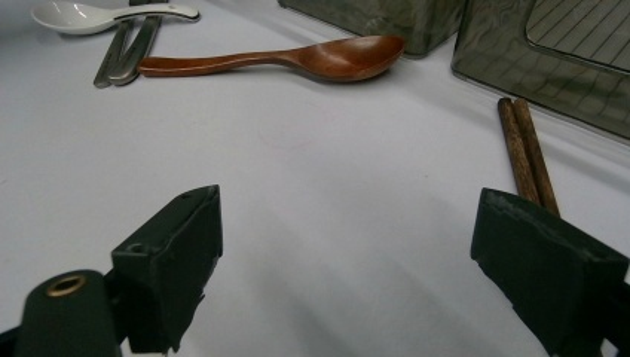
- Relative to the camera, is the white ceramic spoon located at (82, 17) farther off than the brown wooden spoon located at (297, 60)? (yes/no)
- yes
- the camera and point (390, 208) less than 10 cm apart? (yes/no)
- no
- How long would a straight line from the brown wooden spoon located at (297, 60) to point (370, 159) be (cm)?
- 8.6 cm
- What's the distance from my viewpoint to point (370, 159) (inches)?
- 6.3 in
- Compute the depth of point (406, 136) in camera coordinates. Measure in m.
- 0.167 m
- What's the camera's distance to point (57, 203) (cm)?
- 16.4 cm
